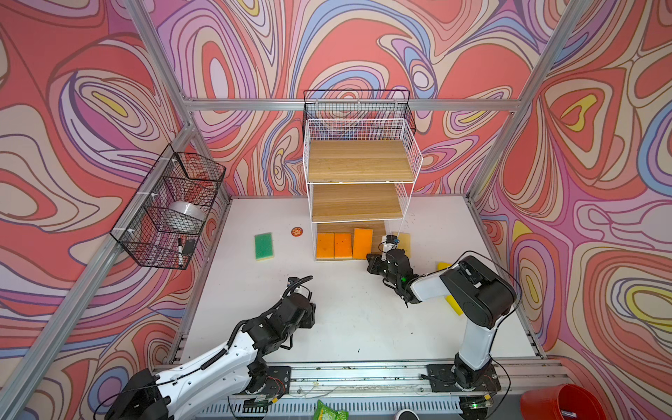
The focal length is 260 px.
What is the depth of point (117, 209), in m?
0.649
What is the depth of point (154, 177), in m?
0.753
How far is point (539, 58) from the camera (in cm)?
83.0
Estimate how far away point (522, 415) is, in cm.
70.0
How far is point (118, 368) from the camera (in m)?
0.639
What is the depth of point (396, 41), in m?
0.813
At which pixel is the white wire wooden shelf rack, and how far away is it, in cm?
(362, 174), 71.7 cm
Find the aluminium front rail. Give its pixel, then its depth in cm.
(340, 380), 75.8 cm
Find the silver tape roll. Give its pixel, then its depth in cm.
(186, 211), 74.4 cm
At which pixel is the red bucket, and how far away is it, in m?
(567, 401), 0.610 m
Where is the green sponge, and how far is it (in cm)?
(264, 249), 102.2 cm
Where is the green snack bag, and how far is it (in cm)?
(321, 412), 68.1 cm
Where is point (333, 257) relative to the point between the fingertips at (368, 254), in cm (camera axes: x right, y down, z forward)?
-13.4, 1.3, 1.4
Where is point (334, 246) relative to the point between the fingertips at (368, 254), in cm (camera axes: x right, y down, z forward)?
-13.2, -2.7, 3.5
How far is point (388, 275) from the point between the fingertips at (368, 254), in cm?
16.4
